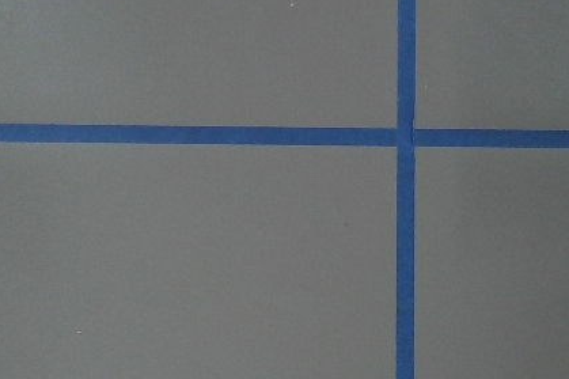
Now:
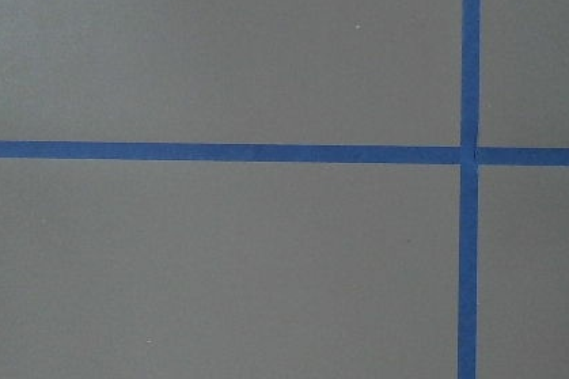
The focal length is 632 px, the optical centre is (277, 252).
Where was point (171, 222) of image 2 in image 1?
[101, 207]
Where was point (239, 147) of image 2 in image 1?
[171, 129]
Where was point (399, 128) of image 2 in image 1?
[336, 109]
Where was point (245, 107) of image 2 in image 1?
[176, 88]
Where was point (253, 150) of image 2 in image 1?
[185, 132]
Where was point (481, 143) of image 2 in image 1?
[417, 124]
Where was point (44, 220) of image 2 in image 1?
out of view
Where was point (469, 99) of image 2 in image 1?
[405, 80]
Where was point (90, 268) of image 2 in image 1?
[15, 256]
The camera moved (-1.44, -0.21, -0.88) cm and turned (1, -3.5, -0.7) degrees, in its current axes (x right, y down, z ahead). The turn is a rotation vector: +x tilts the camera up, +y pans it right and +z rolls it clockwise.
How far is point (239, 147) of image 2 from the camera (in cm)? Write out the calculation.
Same point in image 1: (171, 129)
Lens distortion: small
Corrected for the turn = (171, 129) rotated by (-1, 3.5, 0.7) degrees = (212, 140)
Shift in x = 212 - 239 = -27 px
Pixels from centre = 212 - 277 = -65 px
Depth = (focal length · move right - pixels from centre · move ahead) / shift = (632 · (-1.44) - (-65) · (-0.88)) / (-27) = (-910.08 - 57.2) / (-27) = -967.28 / (-27) = 35.8 cm
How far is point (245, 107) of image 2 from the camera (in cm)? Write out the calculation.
Same point in image 1: (176, 88)
Lens distortion: small
Corrected for the turn = (176, 88) rotated by (-1, 3.5, 0.7) degrees = (218, 100)
Shift in x = 218 - 245 = -27 px
Pixels from centre = 218 - 277 = -59 px
Depth = (focal length · move right - pixels from centre · move ahead) / shift = (632 · (-1.44) - (-59) · (-0.88)) / (-27) = (-910.08 - 51.92) / (-27) = -962 / (-27) = 35.6 cm
